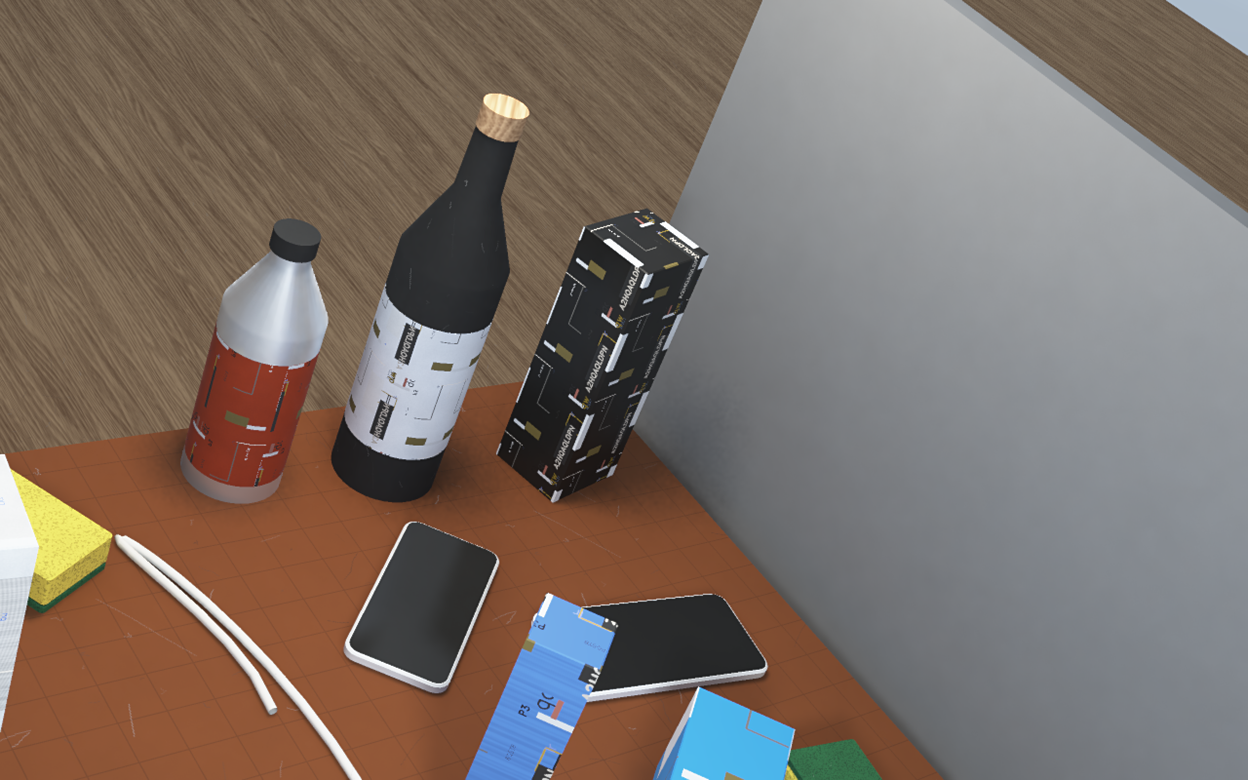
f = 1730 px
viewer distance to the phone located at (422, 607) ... 113 centimeters
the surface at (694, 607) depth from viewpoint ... 123 centimeters
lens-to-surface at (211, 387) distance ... 112 centimeters
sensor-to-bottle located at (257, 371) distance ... 110 centimeters
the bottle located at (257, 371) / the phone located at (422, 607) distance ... 19 centimeters
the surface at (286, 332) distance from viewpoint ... 109 centimeters
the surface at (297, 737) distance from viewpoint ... 102 centimeters
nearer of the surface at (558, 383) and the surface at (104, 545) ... the surface at (104, 545)
